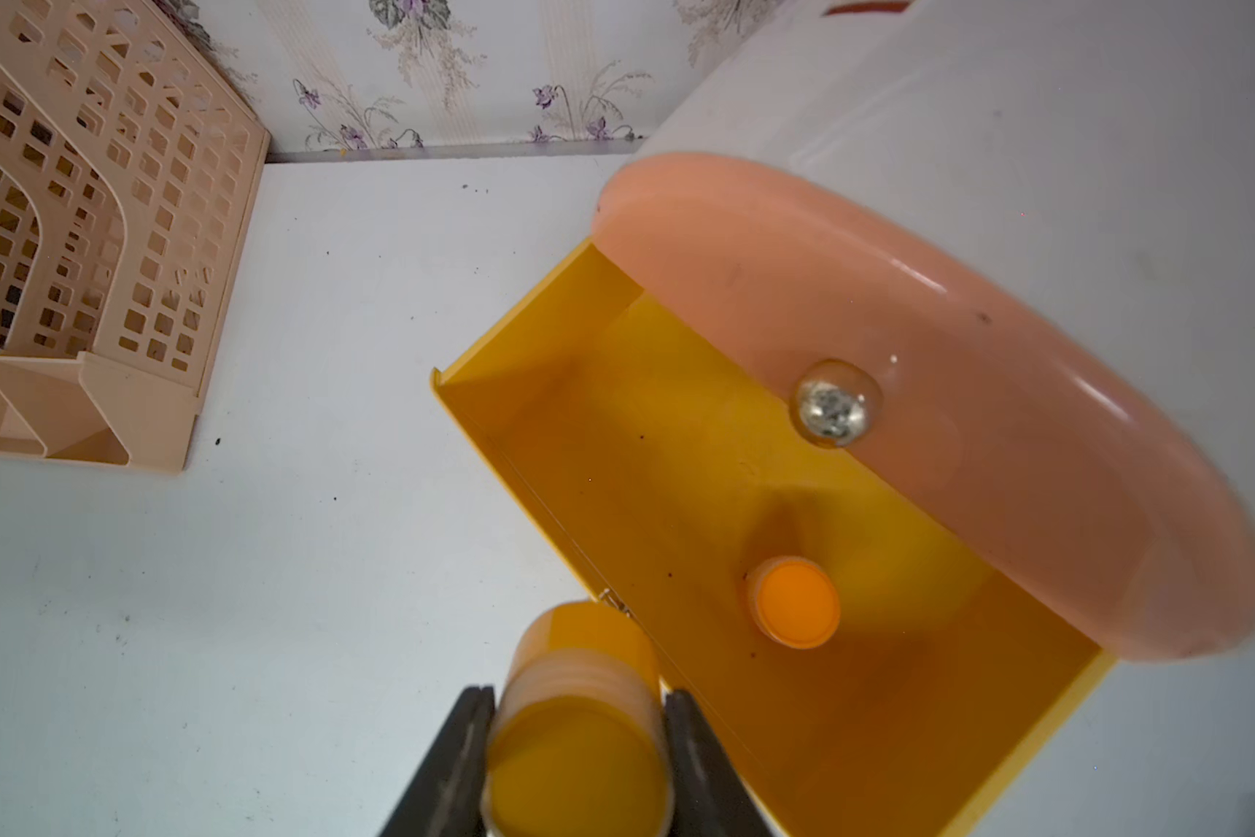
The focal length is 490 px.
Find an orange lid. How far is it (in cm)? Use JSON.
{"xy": [793, 603], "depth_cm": 19.8}
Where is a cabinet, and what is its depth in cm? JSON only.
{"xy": [998, 114], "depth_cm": 10.3}
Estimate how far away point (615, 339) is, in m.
0.27
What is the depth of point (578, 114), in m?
0.43
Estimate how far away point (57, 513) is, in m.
0.43
